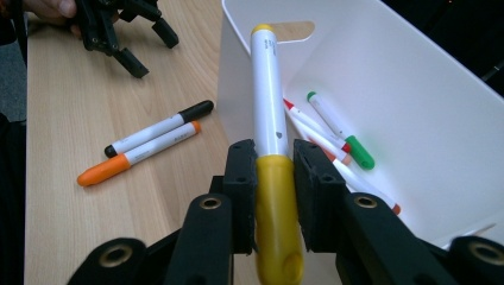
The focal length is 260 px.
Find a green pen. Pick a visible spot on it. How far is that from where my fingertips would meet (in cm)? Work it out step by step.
Where the fingertips would meet: pixel (272, 157), depth ≈ 11.2 cm
Green pen: pixel (359, 153), depth ≈ 31.5 cm
Forward = object depth − fingertip depth = 31.5 − 11.2 = 20.3 cm
Right of the fingertips ≈ 12.3 cm
Down from the fingertips ≈ 0.7 cm
Total distance = √(forward² + right² + down²) = √(20.3² + 12.3² + 0.7²) = 23.7 cm
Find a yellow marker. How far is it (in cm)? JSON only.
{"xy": [278, 259], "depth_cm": 8.3}
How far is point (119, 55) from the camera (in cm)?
31.7
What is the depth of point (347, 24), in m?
0.300
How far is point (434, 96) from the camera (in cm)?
24.7
